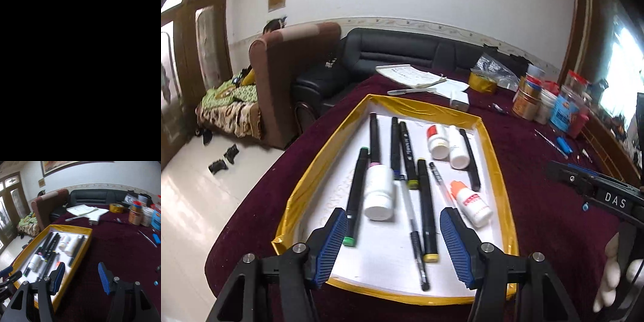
Which sits in front relative to the camera, the white adapter at (94,219) or the point at (36,230)?
The white adapter at (94,219)
What's the depth of the point at (119,184) in this frame, in m?
1.088 m
Which sits further from the lens, the point at (21,243) or the point at (103,256)?
The point at (21,243)
hey which is further back, the point at (100,215) or the point at (134,206)
The point at (100,215)
How much is the distance from the white adapter at (94,219) to the point at (21,243), in m?
2.250 m
What depth does the camera see the point at (38,247) at, in m?
0.317 m
The point at (119,184) from the point at (134,206), distance, in m?
1.349 m
